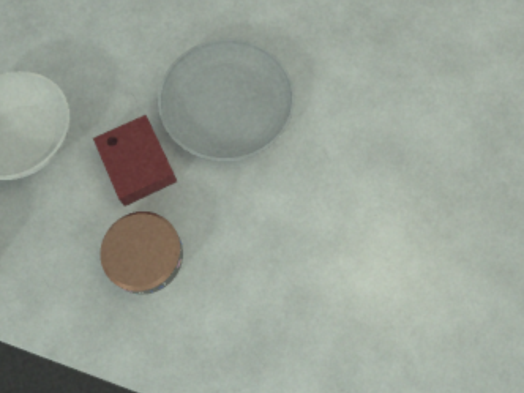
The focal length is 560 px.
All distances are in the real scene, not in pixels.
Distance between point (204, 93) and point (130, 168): 13.5 cm
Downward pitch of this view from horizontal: 73°
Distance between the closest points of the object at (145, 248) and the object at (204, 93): 8.1 cm
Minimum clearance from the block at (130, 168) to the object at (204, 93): 1.3 cm
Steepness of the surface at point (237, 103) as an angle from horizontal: 0°
